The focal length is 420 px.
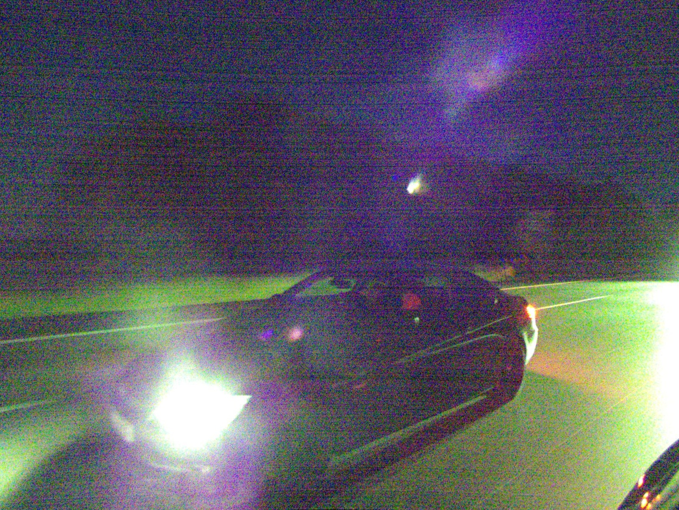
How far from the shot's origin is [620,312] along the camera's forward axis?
36.3 ft

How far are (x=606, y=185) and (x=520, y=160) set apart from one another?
43.6 meters

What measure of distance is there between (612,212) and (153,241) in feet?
226

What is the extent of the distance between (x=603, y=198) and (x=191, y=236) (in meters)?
67.3

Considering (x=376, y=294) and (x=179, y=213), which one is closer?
(x=376, y=294)

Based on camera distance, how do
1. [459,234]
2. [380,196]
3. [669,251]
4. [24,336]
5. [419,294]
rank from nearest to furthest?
[419,294], [24,336], [380,196], [459,234], [669,251]

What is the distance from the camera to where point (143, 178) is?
21335 mm

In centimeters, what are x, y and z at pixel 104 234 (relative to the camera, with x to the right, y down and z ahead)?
(-1206, -102, 2133)

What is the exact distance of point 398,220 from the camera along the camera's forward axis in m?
30.4

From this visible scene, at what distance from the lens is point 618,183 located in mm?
77731

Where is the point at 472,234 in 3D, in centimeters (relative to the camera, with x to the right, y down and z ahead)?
(1147, -167, 3656)

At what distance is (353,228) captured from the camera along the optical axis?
29987 mm

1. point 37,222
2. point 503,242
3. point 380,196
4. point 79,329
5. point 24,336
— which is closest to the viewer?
point 24,336

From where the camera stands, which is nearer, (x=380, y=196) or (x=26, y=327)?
(x=26, y=327)

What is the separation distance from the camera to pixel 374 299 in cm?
506

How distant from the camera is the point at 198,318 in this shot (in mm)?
9715

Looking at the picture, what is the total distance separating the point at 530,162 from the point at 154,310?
43.7 metres

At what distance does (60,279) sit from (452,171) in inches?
1417

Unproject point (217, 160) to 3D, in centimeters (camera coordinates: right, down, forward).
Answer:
(-739, -546, 2520)

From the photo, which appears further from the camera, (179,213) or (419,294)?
(179,213)

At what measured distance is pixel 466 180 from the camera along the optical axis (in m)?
43.7

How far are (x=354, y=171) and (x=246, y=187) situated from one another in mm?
7382

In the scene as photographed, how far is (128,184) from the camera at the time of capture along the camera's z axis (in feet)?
68.8
